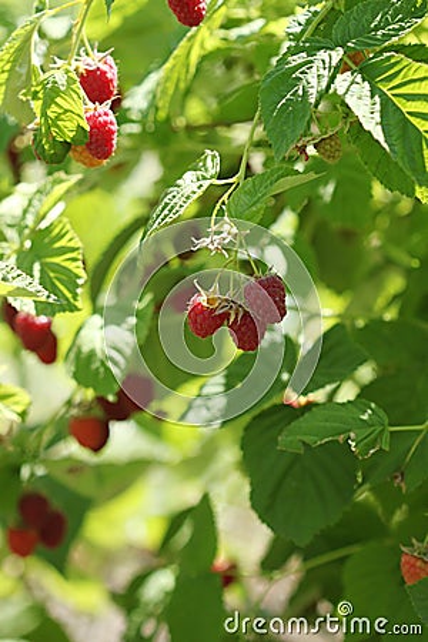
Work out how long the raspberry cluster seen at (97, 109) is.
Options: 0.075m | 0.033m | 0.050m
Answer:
0.050m
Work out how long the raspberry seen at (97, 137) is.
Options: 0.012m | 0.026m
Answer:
0.026m
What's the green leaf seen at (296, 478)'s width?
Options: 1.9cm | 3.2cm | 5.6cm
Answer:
5.6cm
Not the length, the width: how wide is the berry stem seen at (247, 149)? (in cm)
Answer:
0.2cm
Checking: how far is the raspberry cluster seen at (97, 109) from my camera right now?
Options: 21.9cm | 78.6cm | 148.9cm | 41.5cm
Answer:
78.6cm
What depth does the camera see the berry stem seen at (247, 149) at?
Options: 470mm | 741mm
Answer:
741mm
